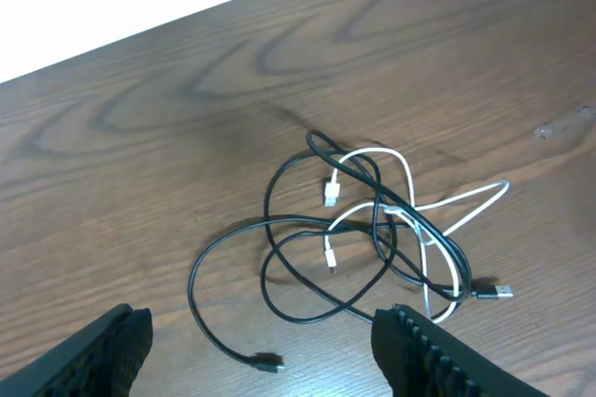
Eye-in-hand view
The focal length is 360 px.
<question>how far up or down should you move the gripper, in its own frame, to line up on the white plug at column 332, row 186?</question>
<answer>3.4 inches down</answer>
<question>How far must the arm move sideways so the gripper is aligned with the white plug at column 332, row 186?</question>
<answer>2.9 inches to the right</answer>
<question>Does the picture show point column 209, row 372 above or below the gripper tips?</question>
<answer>below</answer>
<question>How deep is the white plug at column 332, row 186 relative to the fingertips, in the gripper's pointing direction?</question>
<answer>~11.0 inches</answer>
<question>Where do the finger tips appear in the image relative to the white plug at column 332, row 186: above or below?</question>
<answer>below</answer>
